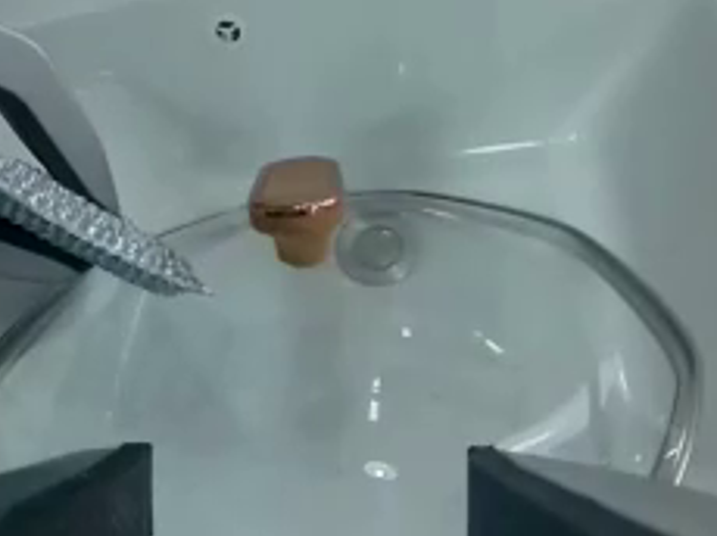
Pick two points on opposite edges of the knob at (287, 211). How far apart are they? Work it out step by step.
True span ≈ 3.3 cm
Endpoints: (250, 211), (344, 211)
Span in pixels = 344 − 250 = 94 px
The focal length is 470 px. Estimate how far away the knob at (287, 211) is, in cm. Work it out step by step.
Depth = focal length × true span / span in pixels = 470 × 3.3 / 94 = 16.5 cm
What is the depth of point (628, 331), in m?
0.24
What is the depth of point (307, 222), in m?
0.16
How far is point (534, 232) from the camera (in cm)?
27.9
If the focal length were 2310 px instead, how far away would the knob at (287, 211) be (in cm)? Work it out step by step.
Depth = focal length × true span / span in pixels = 2310 × 3.3 / 94 = 81.1 cm
